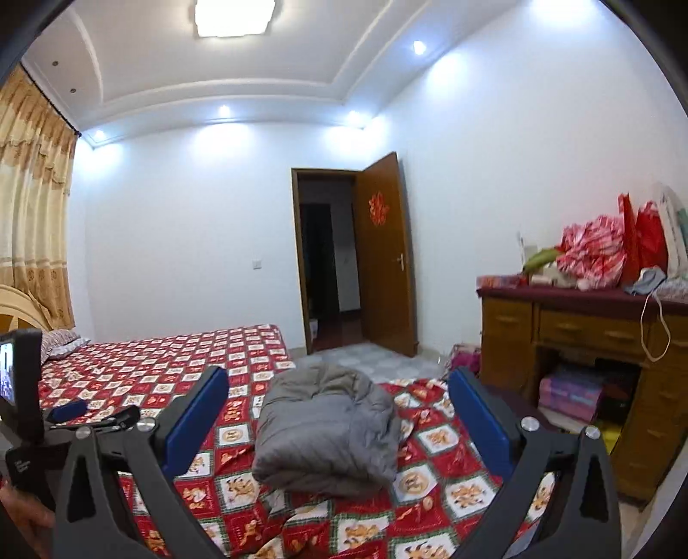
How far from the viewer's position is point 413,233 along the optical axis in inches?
87.55

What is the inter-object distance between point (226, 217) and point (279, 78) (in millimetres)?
1457

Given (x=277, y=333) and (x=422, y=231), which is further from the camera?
(x=422, y=231)

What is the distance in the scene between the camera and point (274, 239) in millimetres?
2547

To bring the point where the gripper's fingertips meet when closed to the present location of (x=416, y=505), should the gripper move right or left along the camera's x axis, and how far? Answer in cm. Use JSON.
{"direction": "right", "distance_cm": 11.2}

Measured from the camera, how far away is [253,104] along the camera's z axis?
2.02m

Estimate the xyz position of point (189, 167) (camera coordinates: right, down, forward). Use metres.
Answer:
(-1.479, -1.268, 2.143)

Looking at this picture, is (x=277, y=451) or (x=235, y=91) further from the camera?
(x=235, y=91)

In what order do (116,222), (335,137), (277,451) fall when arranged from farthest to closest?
(335,137)
(116,222)
(277,451)

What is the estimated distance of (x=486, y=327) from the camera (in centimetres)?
105.4

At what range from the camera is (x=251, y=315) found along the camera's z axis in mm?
2511

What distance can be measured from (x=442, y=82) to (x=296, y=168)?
1682mm

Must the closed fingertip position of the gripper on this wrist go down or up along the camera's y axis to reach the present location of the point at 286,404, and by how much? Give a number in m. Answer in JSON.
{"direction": "down", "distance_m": 0.147}

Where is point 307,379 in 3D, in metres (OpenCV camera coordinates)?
(-0.058, 0.177, 0.521)

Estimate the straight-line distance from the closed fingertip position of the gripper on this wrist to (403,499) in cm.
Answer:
31.5

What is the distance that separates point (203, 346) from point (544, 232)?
6.311 ft

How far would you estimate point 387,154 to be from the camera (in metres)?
2.33

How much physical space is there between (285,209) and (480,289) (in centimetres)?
208.1

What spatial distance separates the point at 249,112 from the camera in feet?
7.04

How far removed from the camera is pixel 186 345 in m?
1.34

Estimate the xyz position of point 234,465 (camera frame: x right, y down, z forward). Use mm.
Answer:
(-190, 319, 388)

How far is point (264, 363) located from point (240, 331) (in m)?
0.73

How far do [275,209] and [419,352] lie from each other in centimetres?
199.5

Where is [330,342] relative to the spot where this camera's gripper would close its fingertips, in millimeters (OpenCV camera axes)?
(-78, 577, 3150)

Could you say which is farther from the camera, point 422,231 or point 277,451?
point 422,231

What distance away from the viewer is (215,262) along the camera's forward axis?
2338 millimetres

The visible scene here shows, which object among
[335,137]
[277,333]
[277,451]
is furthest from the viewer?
[335,137]
